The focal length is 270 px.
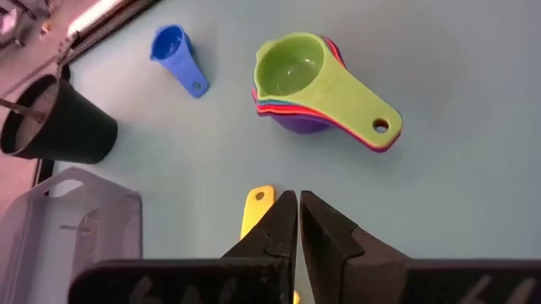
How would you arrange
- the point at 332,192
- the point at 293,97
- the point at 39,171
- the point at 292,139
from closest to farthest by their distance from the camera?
the point at 293,97 → the point at 332,192 → the point at 292,139 → the point at 39,171

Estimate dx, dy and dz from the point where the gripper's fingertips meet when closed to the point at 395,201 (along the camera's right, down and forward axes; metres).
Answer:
(0.087, 0.018, 0.107)

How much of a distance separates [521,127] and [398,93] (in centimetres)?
9.0

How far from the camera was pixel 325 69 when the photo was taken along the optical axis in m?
0.204

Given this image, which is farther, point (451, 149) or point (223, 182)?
point (223, 182)

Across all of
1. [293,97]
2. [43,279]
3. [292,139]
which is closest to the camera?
[293,97]

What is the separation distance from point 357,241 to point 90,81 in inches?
23.26

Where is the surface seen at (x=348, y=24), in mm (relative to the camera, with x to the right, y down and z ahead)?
(82, -141, 295)

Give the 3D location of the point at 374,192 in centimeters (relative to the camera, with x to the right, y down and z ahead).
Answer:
(8.4, 3.1, 22.6)

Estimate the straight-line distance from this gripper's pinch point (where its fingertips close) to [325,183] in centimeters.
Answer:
14.3

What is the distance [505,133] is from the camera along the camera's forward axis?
0.200 meters

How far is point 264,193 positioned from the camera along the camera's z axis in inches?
10.33

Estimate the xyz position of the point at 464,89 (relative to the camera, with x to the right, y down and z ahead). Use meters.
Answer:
(0.157, -0.053, 0.222)

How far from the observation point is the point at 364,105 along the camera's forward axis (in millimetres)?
190

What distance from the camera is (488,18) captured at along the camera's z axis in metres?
0.233

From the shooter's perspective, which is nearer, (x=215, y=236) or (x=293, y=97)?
(x=293, y=97)

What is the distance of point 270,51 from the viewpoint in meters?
0.239

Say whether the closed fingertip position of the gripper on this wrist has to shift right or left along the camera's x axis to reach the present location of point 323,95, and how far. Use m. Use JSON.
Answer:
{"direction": "right", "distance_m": 0.027}

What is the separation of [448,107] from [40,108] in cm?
48.0

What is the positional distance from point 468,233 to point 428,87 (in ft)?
0.400

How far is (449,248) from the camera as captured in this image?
191mm

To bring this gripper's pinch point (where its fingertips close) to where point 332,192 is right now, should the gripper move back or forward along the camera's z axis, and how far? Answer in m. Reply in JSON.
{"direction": "forward", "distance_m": 0.132}

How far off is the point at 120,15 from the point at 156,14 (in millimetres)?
98

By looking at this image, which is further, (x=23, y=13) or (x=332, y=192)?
(x=23, y=13)

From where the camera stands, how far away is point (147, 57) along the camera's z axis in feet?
1.467

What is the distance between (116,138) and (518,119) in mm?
469

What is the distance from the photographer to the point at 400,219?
0.211 meters
